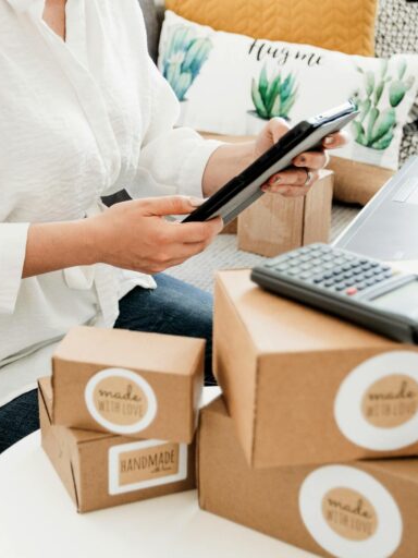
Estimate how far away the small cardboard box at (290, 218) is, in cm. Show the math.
Endpoints: (236, 230), (332, 204)
Real span ≈ 19.5 cm
Span in pixels = sqrt((332 - 236)^2 + (230 - 204)^2) = 99 px
Focal length ≈ 810 px
Depth = focal length * real span / span in pixels = 810 * 19.5 / 99 = 159.5 cm
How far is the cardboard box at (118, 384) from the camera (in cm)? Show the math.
Endpoints: (51, 382), (203, 382)
Real span ≈ 12.5 cm
Span in pixels = 203 - 51 = 152 px
Depth = focal length * real span / span in pixels = 810 * 12.5 / 152 = 66.6 cm
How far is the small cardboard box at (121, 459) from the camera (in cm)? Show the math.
Endpoints: (38, 412), (195, 485)
Real span ≈ 14.9 cm
Span in pixels = sqrt((195 - 38)^2 + (485 - 412)^2) = 173 px
Depth = focal length * real span / span in pixels = 810 * 14.9 / 173 = 69.8 cm
